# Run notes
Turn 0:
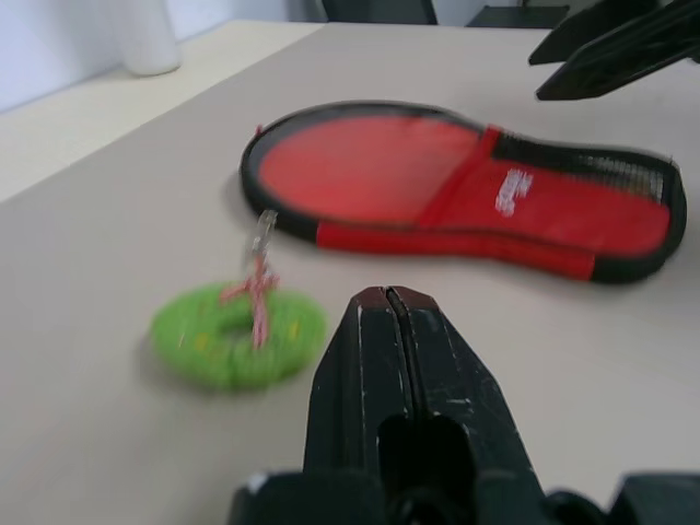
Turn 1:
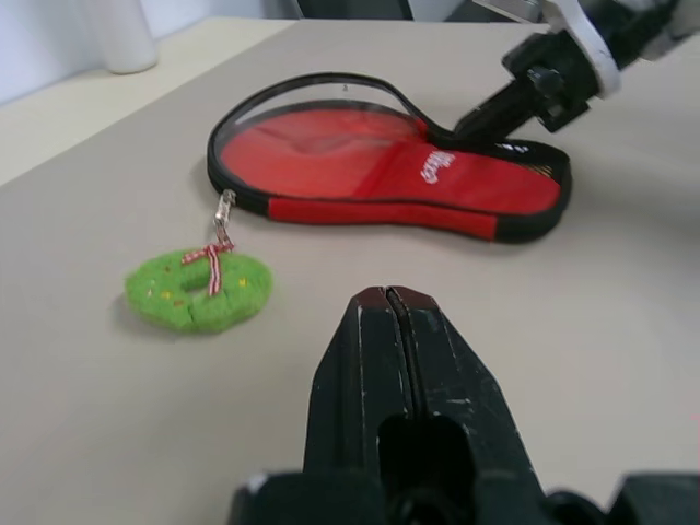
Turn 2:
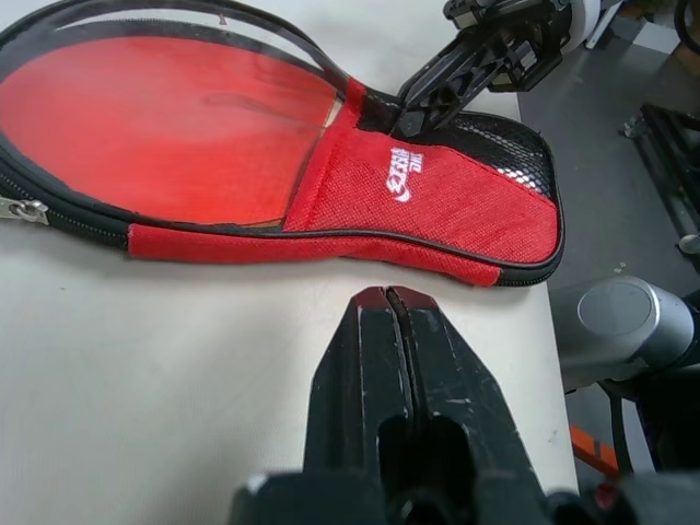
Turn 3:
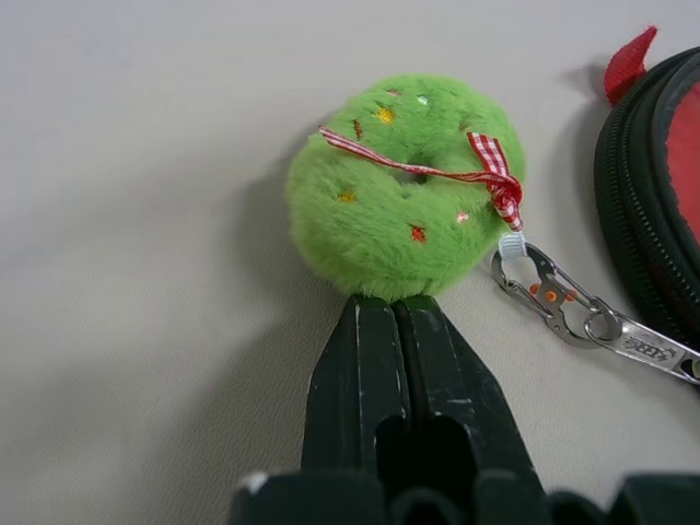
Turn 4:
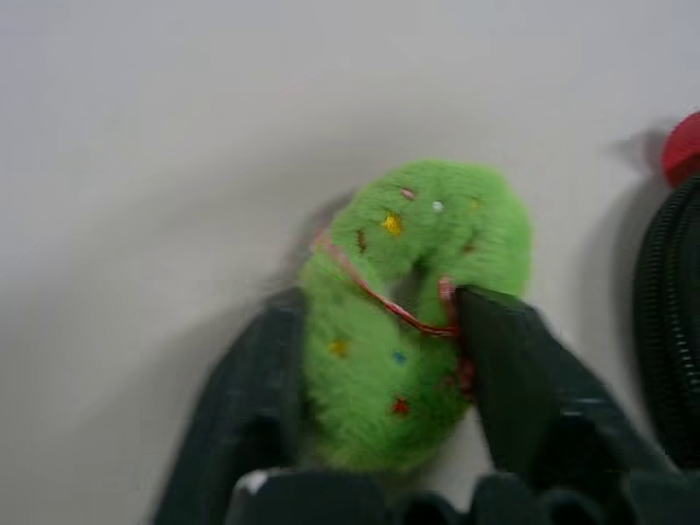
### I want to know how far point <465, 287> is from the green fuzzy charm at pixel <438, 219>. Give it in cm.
Around 1.9 centimetres.

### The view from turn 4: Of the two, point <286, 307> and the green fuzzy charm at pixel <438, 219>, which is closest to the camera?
Point <286, 307>.

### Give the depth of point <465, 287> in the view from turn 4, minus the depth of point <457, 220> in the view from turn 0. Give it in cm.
-13.9 centimetres.

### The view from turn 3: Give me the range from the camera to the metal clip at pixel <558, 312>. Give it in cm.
Around 11.3 centimetres.

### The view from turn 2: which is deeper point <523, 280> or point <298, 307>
Point <523, 280>.

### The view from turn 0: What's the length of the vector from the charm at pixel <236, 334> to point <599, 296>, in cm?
Around 16.6 centimetres.

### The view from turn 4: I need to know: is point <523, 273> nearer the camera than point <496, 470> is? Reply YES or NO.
NO.

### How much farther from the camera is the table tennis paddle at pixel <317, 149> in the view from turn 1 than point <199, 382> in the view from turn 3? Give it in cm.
23.6 centimetres.

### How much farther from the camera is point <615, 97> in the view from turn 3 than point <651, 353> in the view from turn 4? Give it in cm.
5.1 centimetres.

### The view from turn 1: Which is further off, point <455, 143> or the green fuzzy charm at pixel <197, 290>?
Point <455, 143>.

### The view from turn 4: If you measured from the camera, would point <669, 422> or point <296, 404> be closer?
Point <296, 404>.

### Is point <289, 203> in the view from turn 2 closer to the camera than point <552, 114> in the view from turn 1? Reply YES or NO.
YES.

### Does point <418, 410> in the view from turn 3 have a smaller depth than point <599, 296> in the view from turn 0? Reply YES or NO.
YES.

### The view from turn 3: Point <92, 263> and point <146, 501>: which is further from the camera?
Point <92, 263>.

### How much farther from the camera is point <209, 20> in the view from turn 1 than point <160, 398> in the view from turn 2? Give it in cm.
63.3 centimetres.

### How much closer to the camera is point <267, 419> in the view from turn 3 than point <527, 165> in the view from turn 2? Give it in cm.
13.0 centimetres.

